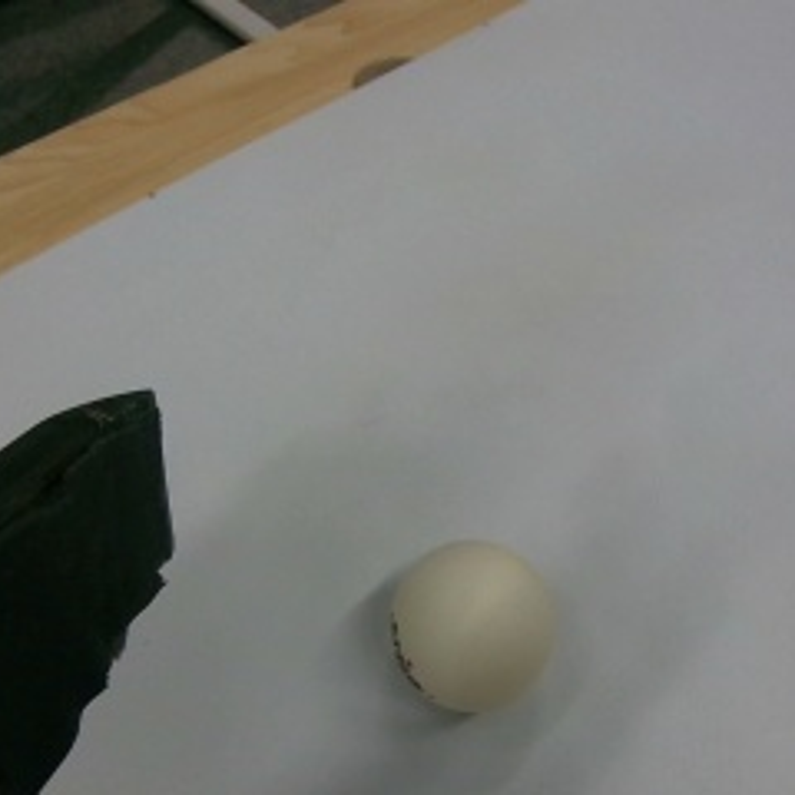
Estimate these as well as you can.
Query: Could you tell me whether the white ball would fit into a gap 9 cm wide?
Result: Yes.
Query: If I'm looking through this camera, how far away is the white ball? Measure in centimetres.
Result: 15.8
